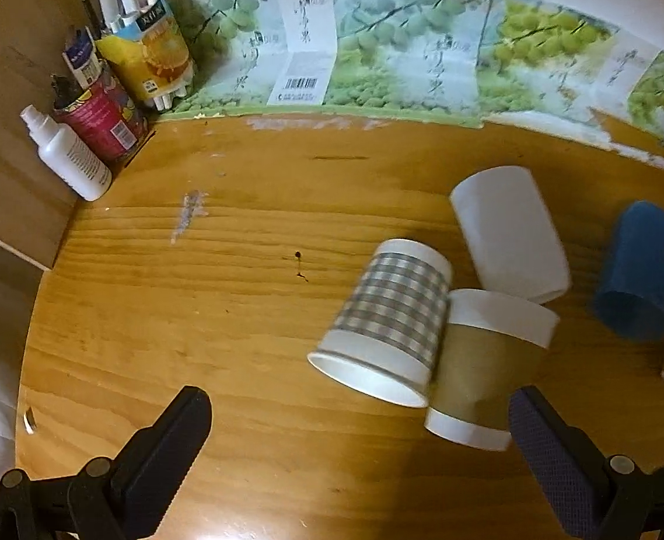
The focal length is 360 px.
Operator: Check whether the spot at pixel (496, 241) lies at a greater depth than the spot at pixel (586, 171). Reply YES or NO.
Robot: NO
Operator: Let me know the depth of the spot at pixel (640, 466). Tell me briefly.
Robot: Around 17.1 cm.
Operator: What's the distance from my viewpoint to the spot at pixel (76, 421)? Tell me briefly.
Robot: Approximately 23.8 cm.
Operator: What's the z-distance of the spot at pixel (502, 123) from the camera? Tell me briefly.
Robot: The camera is 29.5 cm from the spot at pixel (502, 123).
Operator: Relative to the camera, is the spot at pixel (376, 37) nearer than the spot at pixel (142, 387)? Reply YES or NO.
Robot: NO
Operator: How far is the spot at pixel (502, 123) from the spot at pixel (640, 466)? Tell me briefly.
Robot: Just about 33.3 cm.
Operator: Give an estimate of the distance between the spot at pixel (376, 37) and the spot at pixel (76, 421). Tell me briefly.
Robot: About 47.8 cm apart.
